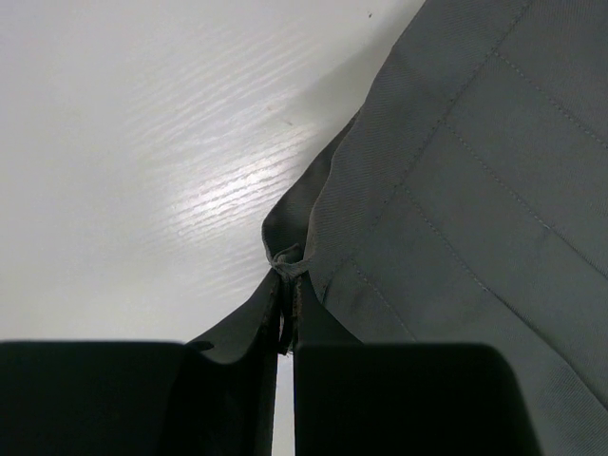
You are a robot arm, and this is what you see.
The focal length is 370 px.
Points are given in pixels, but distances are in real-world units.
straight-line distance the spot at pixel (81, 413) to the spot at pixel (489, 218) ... 7.8 inches
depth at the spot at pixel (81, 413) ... 1.2 inches
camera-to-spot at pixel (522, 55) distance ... 6.7 inches
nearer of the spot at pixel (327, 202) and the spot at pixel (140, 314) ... The spot at pixel (327, 202)
